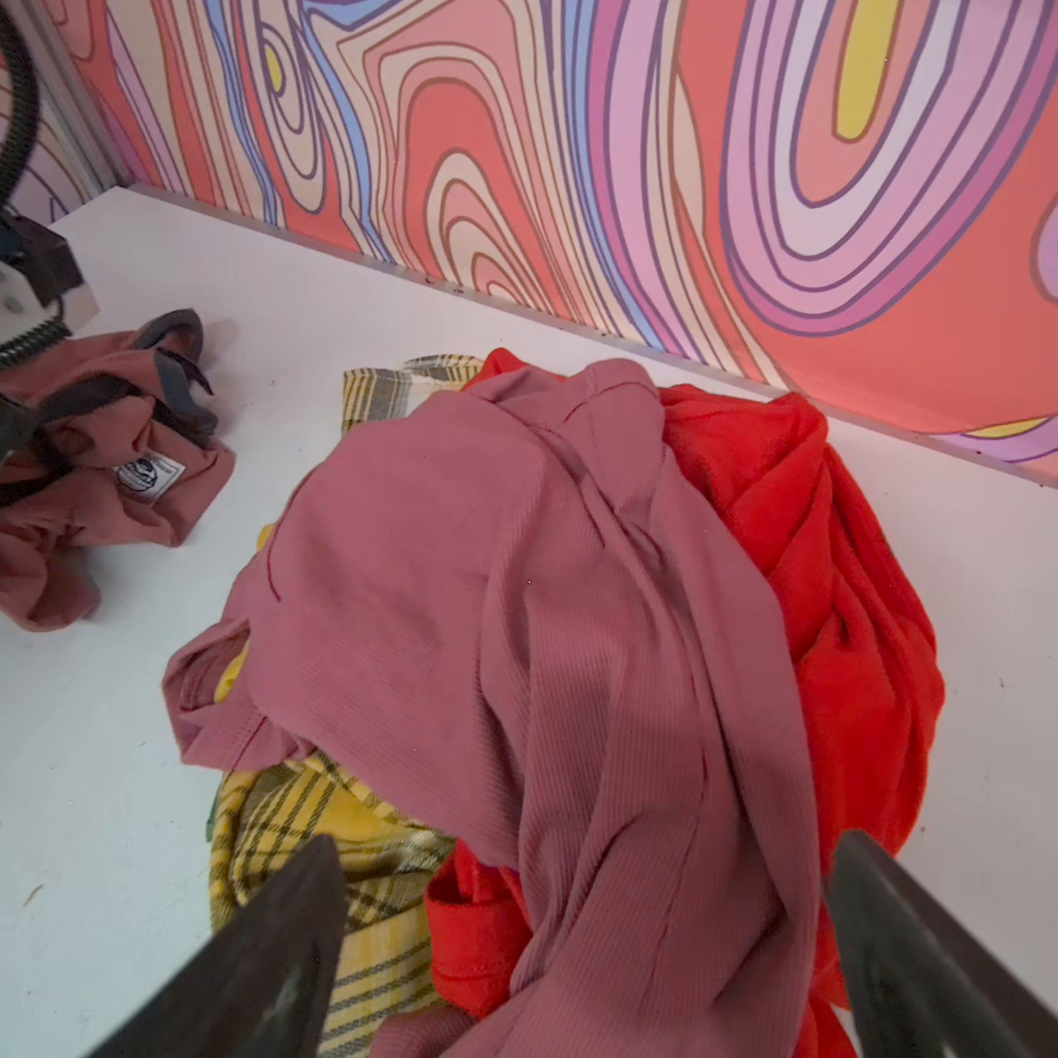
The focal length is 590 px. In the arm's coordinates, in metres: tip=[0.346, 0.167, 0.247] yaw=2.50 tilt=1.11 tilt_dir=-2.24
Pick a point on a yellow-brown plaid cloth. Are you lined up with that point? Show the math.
Yellow-brown plaid cloth: pixel (303, 799)
Where the gripper would land if lowered vertically: (559, 928)
Gap right in the image ≈ -0.105 m
Gap up in the image ≈ 0.047 m
Image right, in the arm's axes = (cos(yaw), sin(yaw)) = (cos(2.50), sin(2.50)) = (-0.801, 0.598)
Image up, in the arm's axes = (-sin(yaw), cos(yaw)) = (-0.598, -0.801)
Move = gap right × image right + gap up × image up = -0.105 × (-0.801, 0.598) + 0.047 × (-0.598, -0.801) = (0.056, -0.100) m
Goal = tip + move = (0.346, 0.167) + (0.056, -0.100) = (0.402, 0.067) m
Length of the move = √(0.056² + (-0.100)²) = 0.115 m
Lined up (within 0.02 m)? 0.115 ≥ 0.02, so no
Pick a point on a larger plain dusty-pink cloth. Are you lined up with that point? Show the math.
Larger plain dusty-pink cloth: pixel (502, 614)
Where the gripper would land if lowered vertically: (559, 928)
Gap right in the image ≈ -0.021 m
Gap up in the image ≈ 0.080 m
Image right, in the arm's axes = (cos(yaw), sin(yaw)) = (cos(2.50), sin(2.50)) = (-0.801, 0.598)
Image up, in the arm's axes = (-sin(yaw), cos(yaw)) = (-0.598, -0.801)
Move = gap right × image right + gap up × image up = -0.021 × (-0.801, 0.598) + 0.080 × (-0.598, -0.801) = (-0.031, -0.077) m
Goal = tip + move = (0.346, 0.167) + (-0.031, -0.077) = (0.315, 0.090) m
Length of the move = √((-0.031)² + (-0.077)²) = 0.083 m
Lined up (within 0.02 m)? 0.083 ≥ 0.02, so no
